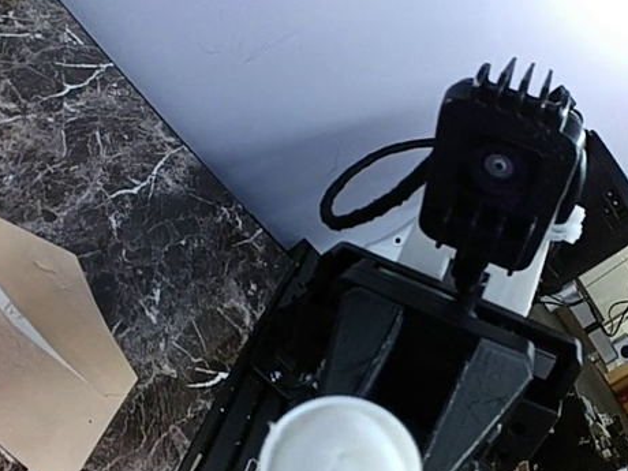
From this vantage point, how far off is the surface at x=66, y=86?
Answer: I'd say 52.5 centimeters.
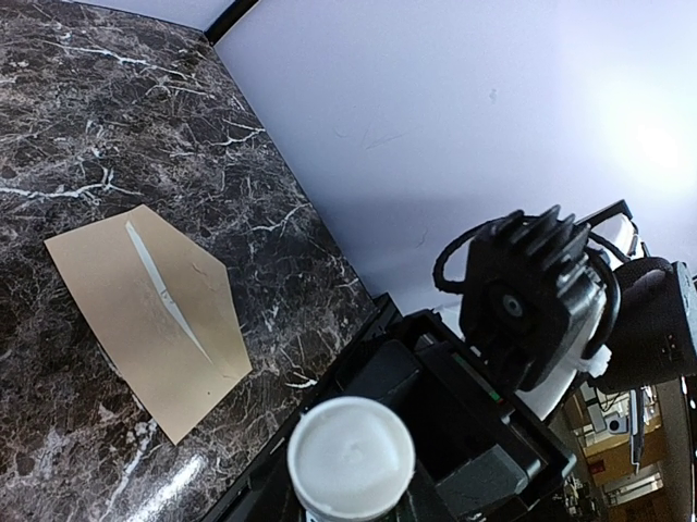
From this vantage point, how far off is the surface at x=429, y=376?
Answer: I'd say 14.3 centimeters.
